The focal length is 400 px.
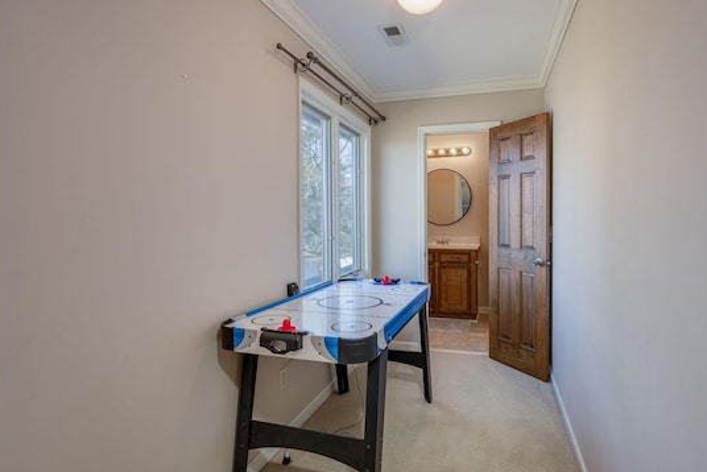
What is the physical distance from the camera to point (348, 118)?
328cm

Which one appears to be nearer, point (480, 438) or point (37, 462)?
point (37, 462)

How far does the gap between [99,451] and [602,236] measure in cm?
198

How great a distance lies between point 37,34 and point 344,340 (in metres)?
1.32

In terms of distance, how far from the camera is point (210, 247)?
5.73 ft

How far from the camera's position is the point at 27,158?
1066mm

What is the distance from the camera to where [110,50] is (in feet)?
4.21

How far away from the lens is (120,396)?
4.37 feet

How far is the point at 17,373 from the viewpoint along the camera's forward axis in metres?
1.06

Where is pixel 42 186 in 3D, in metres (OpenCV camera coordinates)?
(-0.83, -0.13, 1.10)

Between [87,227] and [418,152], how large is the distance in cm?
306

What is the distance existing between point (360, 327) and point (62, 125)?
49.1 inches

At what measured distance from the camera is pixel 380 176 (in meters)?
3.92

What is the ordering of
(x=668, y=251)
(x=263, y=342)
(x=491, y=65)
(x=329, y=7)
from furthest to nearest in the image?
(x=491, y=65)
(x=329, y=7)
(x=263, y=342)
(x=668, y=251)

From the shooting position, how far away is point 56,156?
1132 mm

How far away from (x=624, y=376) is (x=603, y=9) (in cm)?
140

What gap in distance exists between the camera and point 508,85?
3.50 m

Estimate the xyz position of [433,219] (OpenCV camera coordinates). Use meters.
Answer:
(1.12, -0.23, 5.57)

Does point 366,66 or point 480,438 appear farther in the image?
point 366,66

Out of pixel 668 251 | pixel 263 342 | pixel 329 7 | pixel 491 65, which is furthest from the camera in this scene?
pixel 491 65

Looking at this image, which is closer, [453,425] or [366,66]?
[453,425]

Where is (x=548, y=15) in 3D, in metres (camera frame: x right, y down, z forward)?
(1.18, -1.34, 2.37)

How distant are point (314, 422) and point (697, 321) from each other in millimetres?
2198
